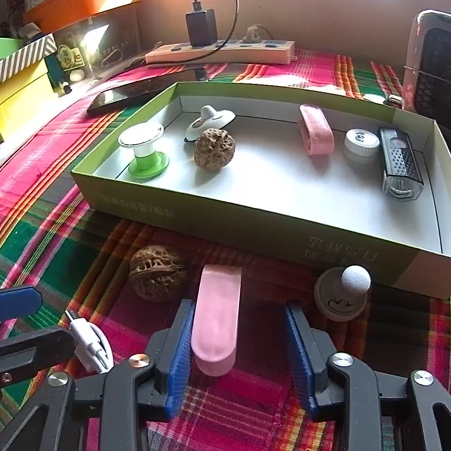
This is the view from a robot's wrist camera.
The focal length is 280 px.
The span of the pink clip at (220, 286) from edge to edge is 2 cm.
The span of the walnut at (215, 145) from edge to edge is 3 cm.
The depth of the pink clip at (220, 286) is 12 cm.
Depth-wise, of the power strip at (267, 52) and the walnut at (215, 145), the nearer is the walnut.
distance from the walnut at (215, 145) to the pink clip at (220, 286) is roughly 10 cm
